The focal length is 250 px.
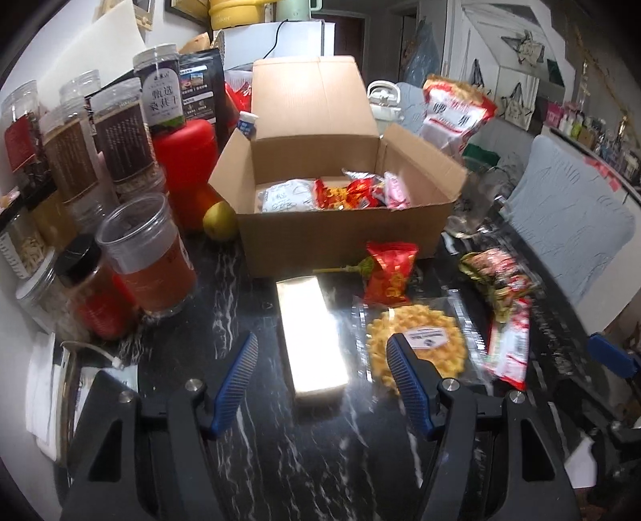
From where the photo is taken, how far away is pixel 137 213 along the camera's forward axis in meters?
0.199

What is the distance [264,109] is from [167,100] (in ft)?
0.716

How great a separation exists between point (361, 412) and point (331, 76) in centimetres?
56.6

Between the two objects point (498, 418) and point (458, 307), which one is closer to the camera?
point (498, 418)

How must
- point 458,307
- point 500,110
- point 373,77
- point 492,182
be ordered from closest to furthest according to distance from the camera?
point 458,307
point 492,182
point 500,110
point 373,77

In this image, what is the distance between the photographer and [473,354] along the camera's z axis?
0.189m

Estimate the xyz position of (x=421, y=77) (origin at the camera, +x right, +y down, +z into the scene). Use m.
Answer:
(0.892, -1.693, 1.507)

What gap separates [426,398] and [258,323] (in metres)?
0.192

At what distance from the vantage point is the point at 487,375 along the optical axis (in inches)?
7.41

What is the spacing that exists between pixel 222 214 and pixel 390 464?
315 mm

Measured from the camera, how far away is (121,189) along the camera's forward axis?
0.186 meters

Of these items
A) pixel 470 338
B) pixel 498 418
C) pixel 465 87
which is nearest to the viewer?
pixel 498 418

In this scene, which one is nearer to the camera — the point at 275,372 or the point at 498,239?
the point at 275,372

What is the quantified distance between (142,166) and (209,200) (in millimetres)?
120

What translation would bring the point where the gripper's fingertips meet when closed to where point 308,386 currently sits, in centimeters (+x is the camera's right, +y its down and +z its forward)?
(-0.7, 4.0, 1.7)

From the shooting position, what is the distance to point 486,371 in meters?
0.187

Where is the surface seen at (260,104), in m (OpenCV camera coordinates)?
(-0.109, -0.308, 0.369)

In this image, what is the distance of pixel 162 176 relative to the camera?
22.4cm

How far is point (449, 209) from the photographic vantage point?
24.5cm

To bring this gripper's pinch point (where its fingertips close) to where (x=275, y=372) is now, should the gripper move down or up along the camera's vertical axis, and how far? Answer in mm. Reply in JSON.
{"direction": "down", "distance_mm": 54}

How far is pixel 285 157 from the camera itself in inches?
15.65

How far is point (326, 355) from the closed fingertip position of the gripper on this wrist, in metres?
0.040

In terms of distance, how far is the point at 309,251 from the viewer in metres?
0.250

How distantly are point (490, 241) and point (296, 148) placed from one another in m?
0.368

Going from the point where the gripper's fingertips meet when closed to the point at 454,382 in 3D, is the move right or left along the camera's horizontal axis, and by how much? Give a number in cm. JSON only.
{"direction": "right", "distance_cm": 4.8}

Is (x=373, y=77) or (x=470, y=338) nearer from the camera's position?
(x=470, y=338)

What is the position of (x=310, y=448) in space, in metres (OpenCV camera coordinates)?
(-0.007, 0.137, 0.155)
